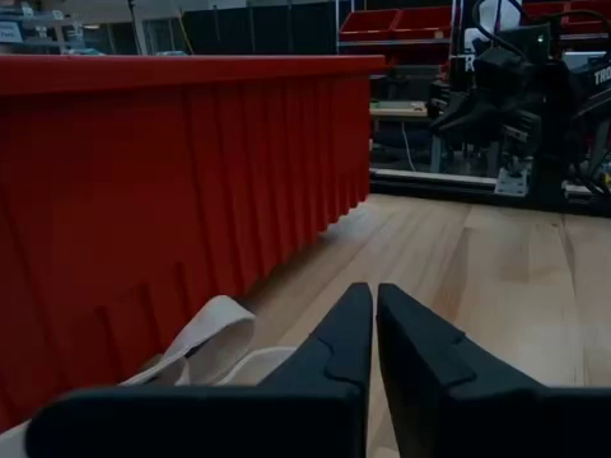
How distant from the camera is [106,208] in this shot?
249mm

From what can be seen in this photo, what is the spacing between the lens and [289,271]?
504 millimetres

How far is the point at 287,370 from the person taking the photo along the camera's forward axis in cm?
6.3

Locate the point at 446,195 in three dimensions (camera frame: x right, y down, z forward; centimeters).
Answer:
(25.7, -6.1, 73.1)

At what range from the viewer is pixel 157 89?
0.265 metres

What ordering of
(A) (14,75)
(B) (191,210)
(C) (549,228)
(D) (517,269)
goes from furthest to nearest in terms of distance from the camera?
(C) (549,228) > (D) (517,269) > (B) (191,210) > (A) (14,75)

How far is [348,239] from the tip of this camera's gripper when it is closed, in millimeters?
481

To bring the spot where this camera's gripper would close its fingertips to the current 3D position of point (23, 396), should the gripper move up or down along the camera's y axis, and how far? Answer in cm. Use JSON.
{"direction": "down", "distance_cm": 7.0}

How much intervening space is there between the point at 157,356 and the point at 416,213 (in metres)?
0.485

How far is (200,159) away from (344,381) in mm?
270

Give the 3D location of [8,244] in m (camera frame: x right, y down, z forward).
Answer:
(-0.143, 0.008, 0.211)

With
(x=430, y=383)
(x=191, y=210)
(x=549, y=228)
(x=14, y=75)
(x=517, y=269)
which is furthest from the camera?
(x=549, y=228)

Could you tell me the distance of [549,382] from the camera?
1.008 ft

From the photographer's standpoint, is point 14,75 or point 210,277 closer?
point 14,75

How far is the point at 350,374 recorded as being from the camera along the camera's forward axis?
0.199ft

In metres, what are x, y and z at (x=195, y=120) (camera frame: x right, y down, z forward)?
(-0.076, -0.076, 0.295)

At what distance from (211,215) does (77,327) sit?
120 millimetres

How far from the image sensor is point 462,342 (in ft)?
0.230

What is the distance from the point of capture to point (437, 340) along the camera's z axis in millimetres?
71

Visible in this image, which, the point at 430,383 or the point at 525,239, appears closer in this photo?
the point at 430,383

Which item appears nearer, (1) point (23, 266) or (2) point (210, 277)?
(1) point (23, 266)

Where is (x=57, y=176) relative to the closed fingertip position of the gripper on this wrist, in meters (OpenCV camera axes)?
(-0.147, -0.047, 0.115)

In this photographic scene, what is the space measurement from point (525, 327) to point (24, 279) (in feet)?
1.274

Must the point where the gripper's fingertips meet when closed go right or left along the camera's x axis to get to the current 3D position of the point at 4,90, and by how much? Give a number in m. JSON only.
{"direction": "left", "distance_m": 0.149}

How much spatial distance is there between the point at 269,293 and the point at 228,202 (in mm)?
152

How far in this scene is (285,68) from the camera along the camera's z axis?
0.370 m

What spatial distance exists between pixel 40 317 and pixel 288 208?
24.6 cm
